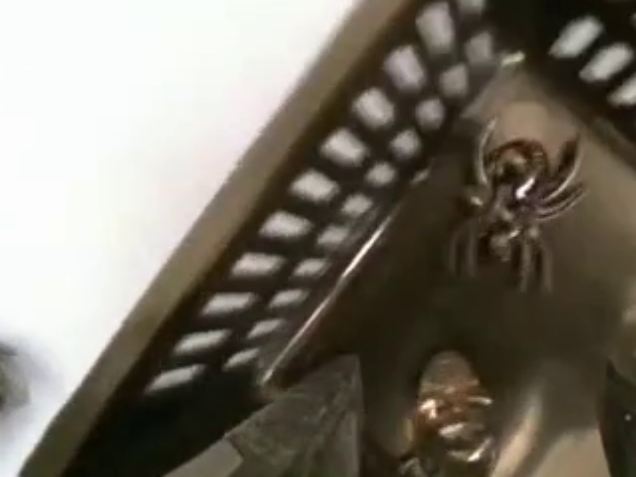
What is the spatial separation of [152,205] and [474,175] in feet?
0.212

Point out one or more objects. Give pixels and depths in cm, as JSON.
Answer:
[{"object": "dark spider trinket", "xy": [511, 195], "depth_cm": 12.4}, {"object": "black slotted basket", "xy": [376, 183], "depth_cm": 11.4}]

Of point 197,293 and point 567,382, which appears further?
point 567,382

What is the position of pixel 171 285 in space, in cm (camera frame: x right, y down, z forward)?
(-1.7, 0.6, 8.3)

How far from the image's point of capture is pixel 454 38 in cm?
9.6

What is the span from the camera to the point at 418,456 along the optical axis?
0.130m

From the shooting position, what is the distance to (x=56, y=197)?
5.51 inches

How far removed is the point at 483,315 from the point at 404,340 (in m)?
0.017

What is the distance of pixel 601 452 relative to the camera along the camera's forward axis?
0.407 ft

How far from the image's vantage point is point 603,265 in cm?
12.3

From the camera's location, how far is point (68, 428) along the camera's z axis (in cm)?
8.6

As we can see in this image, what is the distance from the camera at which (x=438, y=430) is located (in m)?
0.129

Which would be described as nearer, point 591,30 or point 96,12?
point 591,30

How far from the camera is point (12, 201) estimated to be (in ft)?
0.464

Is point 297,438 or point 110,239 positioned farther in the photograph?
point 110,239

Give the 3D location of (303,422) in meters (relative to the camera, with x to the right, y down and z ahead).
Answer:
(-0.002, 0.023, 0.080)

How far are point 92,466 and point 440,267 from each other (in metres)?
0.070

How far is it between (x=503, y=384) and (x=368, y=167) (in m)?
0.054
